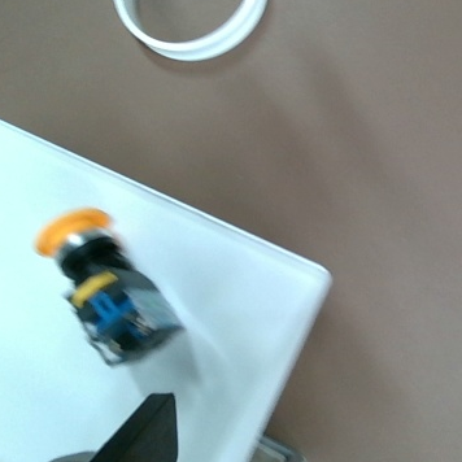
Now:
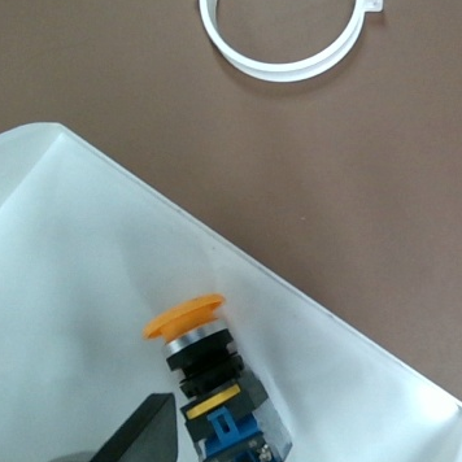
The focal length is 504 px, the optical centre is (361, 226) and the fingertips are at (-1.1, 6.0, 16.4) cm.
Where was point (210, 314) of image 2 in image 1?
[91, 225]
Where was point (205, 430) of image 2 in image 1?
[89, 312]
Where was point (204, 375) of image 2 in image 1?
[85, 270]
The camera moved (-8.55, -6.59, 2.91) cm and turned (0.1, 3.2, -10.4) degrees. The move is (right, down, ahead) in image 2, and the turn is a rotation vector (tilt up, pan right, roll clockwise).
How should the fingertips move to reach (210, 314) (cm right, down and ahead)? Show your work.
Same point in image 1: (91, 225)
Lens distortion: small
With the camera's turn undone = (91, 225) rotated by (-0.1, -3.2, 10.4) degrees = (59, 173)
Parallax in x = 59 − 210 = -151 px
Pixels from centre = 59 − 361 = -302 px
Depth = (focal length × move right − pixels from centre × move ahead) / parallax = (504 × (-8.55) − (-302) × 2.91) / (-151) = (-4309.2 − (-878.82)) / (-151) = -3430.38 / (-151) = 22.7 cm
Right of the camera = (x − centre x) × depth / focal length = (210 − 361) × 22.7 / 504 = -6.8 cm
Down from the camera = (y − centre y) × depth / focal length = (314 − 226) × 22.7 / 504 = 4.0 cm
Offset = (right, down, depth) − fingertips = (-6.8, 4.0, 22.7) − (-1.1, 6.0, 16.4) = (-5.7, -2.0, 6.3) cm
Is that point where the fingertips would close? no
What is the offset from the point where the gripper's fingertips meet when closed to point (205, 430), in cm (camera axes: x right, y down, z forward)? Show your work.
Same point in image 1: (89, 312)
Lens distortion: small
With the camera's turn undone = (89, 312) rotated by (-0.1, -3.2, 10.4) degrees = (40, 261)
Parallax in y = 261 − 430 = -169 px
Pixels from centre = 261 − 226 = 35 px
Depth = (focal length × move down − pixels from centre × move ahead) / parallax = (504 × (-6.59) − 35 × 2.91) / (-169) = (-3321.36 − 101.85) / (-169) = -3423.21 / (-169) = 20.3 cm
Right of the camera = (x − centre x) × depth / focal length = (205 − 361) × 20.3 / 504 = -6.3 cm
Down from the camera = (y − centre y) × depth / focal length = (430 − 226) × 20.3 / 504 = 8.2 cm
Offset = (right, down, depth) − fingertips = (-6.3, 8.2, 20.3) − (-1.1, 6.0, 16.4) = (-5.2, 2.2, 3.9) cm
Is that point where the fingertips would close? no
